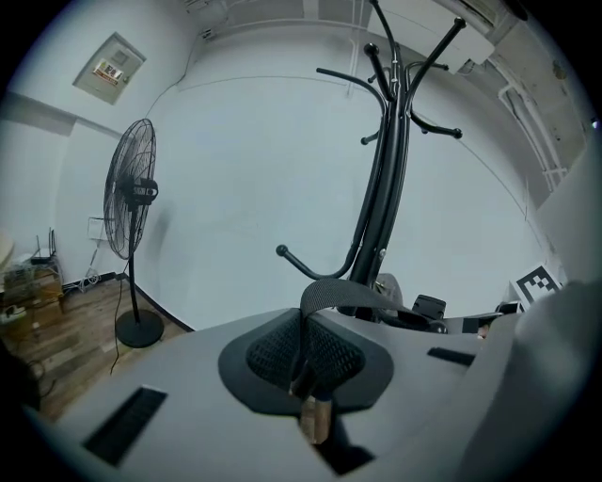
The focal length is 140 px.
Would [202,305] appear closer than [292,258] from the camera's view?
No

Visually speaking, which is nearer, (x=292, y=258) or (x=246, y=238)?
(x=292, y=258)

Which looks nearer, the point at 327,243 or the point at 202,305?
the point at 327,243

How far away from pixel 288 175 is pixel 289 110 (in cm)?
48.8

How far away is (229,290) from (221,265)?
17.0cm

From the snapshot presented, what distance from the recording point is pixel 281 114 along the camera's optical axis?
2.481ft

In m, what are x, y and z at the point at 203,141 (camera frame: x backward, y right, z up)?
(-0.812, -0.716, 0.725)

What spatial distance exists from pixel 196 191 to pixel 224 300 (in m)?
0.785

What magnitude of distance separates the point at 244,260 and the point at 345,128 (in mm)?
1032

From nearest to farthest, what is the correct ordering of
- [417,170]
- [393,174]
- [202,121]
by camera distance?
1. [393,174]
2. [417,170]
3. [202,121]

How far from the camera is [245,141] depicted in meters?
0.789

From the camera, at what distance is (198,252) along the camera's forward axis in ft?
2.820

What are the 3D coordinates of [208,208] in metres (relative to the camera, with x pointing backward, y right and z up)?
(-0.834, -0.607, 0.202)

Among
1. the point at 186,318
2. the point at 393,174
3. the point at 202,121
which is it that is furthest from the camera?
the point at 186,318

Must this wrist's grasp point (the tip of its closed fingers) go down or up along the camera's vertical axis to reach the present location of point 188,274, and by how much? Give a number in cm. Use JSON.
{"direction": "down", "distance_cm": 21.0}

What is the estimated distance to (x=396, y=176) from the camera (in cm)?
18.5

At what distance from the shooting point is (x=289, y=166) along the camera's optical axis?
0.771 meters

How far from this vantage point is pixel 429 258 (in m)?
0.728

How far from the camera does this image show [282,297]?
2.679 feet

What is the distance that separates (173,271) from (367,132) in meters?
1.716

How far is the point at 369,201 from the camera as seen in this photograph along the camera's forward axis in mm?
200

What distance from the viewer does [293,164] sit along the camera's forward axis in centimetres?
76.8

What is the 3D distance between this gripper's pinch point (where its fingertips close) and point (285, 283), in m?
0.736

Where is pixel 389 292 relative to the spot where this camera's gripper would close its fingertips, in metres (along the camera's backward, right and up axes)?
(-0.104, 0.147, -0.039)

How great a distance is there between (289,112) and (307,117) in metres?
0.128

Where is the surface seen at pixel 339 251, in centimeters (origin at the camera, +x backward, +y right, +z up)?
(-76.9, 21.5, -7.1)

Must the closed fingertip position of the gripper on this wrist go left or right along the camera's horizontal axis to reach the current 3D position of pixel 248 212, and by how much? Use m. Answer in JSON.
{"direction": "left", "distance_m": 0.312}
